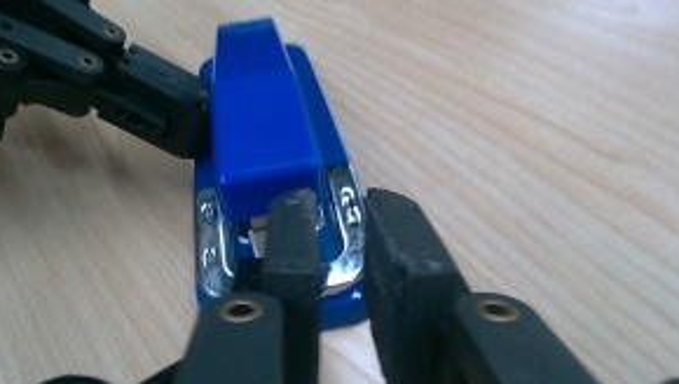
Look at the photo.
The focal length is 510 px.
From the lens, point (x=485, y=80) is about 9 in away.
The camera sees point (x=357, y=139) at a depth of 8 in.
The distance of point (x=300, y=165) from point (x=570, y=120) is about 6 in.
